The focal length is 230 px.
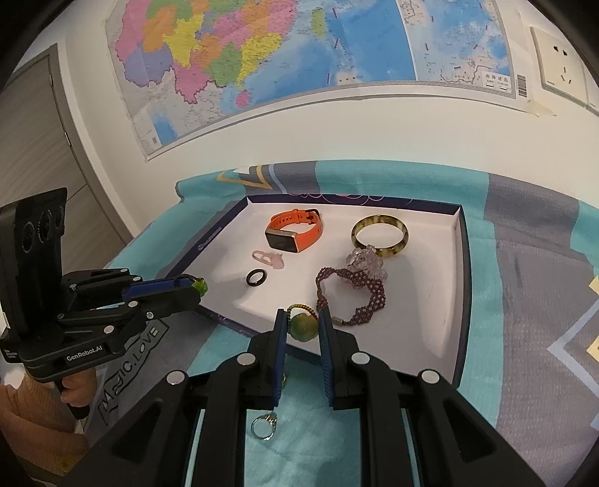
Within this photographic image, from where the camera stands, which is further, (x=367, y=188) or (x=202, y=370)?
(x=367, y=188)

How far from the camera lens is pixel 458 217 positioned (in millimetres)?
199

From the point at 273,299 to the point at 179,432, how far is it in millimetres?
169

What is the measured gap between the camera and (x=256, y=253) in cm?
27.2

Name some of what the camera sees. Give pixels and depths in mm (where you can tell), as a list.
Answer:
- white tray (423,299): 170 mm
- patterned bedspread (531,337)
- silver ring (264,426)

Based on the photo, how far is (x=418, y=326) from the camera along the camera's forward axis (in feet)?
0.51

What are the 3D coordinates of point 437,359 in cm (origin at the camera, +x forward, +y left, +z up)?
(13.1, -9.8, -7.2)

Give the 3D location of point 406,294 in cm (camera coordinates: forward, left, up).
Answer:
(17.9, -9.0, -3.0)

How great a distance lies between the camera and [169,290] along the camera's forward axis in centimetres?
13.8

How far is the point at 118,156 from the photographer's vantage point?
27.59 inches

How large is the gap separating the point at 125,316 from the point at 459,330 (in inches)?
8.64

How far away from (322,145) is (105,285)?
33.0cm

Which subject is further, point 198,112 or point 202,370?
point 198,112

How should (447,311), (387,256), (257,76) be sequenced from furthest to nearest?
(257,76)
(387,256)
(447,311)

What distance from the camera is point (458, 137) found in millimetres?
208

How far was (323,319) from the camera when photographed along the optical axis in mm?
108

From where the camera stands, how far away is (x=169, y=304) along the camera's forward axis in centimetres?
13.6

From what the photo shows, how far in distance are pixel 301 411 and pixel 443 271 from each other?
0.17m
